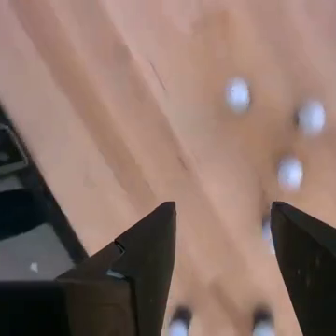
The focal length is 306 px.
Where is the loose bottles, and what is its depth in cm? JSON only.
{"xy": [290, 173], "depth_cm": 21.5}
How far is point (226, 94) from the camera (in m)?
0.254
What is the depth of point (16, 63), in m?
0.283
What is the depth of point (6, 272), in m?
0.321
